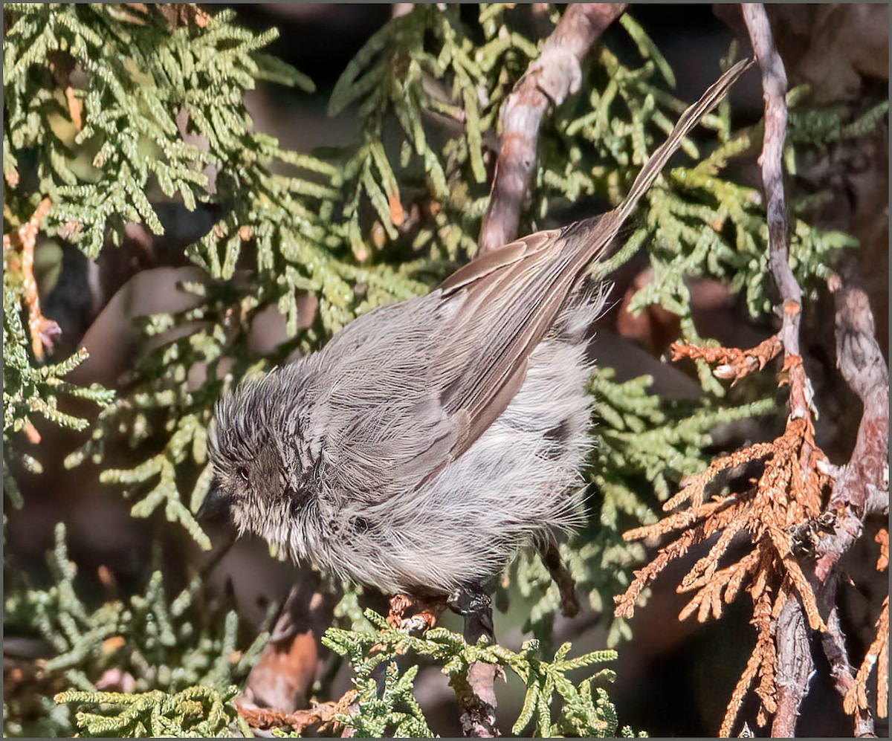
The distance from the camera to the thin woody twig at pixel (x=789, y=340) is 17.6 cm.
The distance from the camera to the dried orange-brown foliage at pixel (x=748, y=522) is 17.5 cm.
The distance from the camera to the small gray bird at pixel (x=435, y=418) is 17.7 cm.
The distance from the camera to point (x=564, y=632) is 19.7 cm.
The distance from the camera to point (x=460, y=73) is 18.9 cm.
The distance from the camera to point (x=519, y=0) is 18.4 cm.
